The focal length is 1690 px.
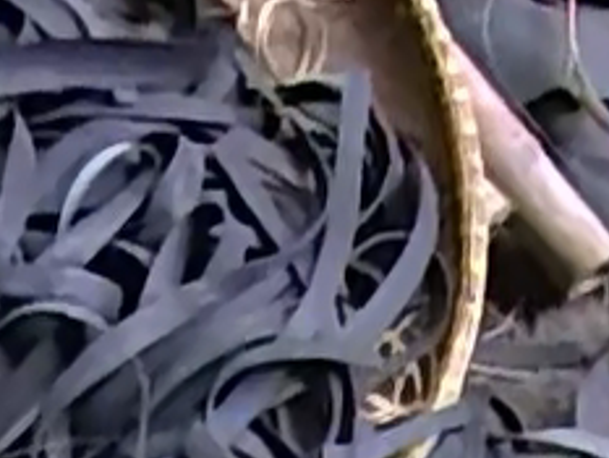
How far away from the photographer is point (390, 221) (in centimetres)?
75.5

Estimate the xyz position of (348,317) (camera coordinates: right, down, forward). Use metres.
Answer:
(0.019, 0.038, 0.725)

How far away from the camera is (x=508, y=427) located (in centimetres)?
78.7

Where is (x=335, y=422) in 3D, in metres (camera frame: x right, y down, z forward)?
(0.013, 0.079, 0.689)

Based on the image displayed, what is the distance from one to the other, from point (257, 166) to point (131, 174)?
57 millimetres

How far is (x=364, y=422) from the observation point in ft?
2.33

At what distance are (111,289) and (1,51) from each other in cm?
14.0

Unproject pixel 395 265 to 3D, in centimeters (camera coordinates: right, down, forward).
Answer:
(4.1, 1.6, 75.1)

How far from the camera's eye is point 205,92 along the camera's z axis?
2.591 feet

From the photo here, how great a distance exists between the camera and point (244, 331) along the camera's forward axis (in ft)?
2.28

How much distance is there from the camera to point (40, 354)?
69.1 cm

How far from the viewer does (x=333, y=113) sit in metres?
0.82

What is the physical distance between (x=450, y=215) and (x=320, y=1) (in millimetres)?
129

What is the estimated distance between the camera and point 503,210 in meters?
0.85

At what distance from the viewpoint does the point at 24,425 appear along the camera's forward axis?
2.248 feet
